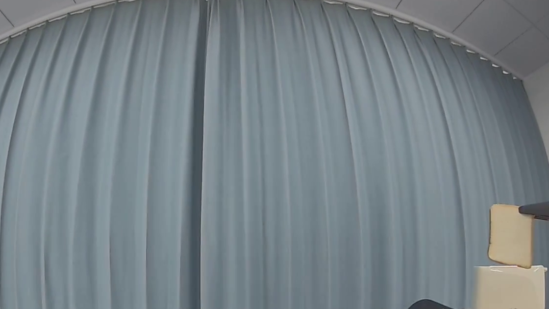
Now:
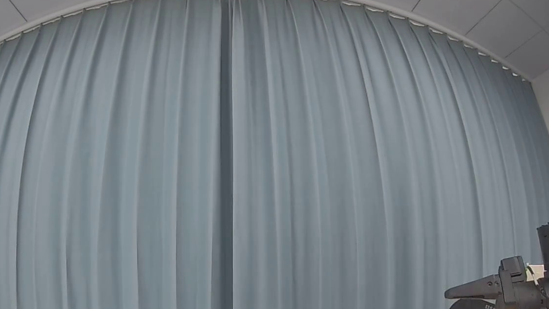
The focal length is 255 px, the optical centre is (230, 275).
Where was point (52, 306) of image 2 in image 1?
[31, 304]
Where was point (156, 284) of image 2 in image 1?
[128, 284]
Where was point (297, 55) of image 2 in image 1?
[273, 55]
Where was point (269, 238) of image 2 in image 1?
[239, 238]
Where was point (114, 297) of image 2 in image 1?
[89, 296]
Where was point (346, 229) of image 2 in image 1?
[318, 229]
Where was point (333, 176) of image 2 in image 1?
[306, 176]
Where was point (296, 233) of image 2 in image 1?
[267, 233]
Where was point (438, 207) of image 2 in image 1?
[418, 206]
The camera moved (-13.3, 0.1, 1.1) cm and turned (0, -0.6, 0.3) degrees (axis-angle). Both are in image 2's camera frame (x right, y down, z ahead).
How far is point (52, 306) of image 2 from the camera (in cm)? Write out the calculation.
In image 1: (31, 304)
Lens distortion: too large to triangulate
Depth by eye: about 119.4 cm
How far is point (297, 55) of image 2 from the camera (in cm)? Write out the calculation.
In image 1: (273, 55)
Lens distortion: too large to triangulate
Depth by eye: about 118.4 cm
